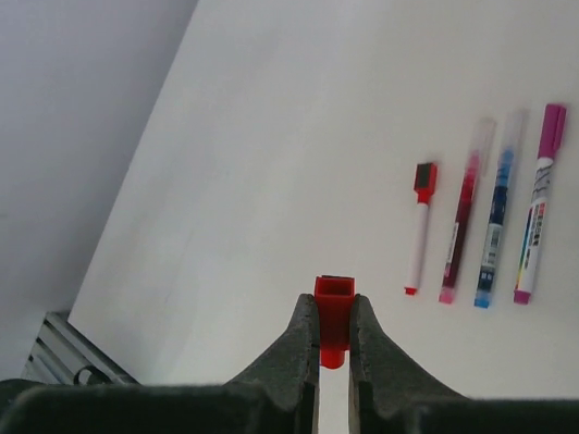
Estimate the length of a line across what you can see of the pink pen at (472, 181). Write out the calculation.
Physical span ≈ 14.6 cm
Endpoints: (447, 302), (486, 117)
Span in the image = √((486 - 447)² + (302 - 117)²) = 189 px
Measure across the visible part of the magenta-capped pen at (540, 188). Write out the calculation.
Physical span ≈ 13.8 cm
Endpoints: (519, 302), (557, 105)
Span in the image = √((557 - 519)² + (302 - 105)²) = 201 px
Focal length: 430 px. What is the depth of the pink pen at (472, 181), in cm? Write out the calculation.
Depth = focal length · physical span / span in the image = 430 · 14.6 / 189 = 33.2 cm
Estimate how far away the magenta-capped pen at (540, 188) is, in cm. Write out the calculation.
Depth = focal length · physical span / span in the image = 430 · 13.8 / 201 = 29.5 cm
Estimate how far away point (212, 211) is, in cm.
49.2
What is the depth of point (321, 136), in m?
0.423
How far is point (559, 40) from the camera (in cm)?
30.8
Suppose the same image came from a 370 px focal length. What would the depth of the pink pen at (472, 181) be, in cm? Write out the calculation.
Depth = focal length · physical span / span in the image = 370 · 14.6 / 189 = 28.6 cm
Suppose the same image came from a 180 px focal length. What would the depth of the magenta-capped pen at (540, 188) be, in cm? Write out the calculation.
Depth = focal length · physical span / span in the image = 180 · 13.8 / 201 = 12.4 cm
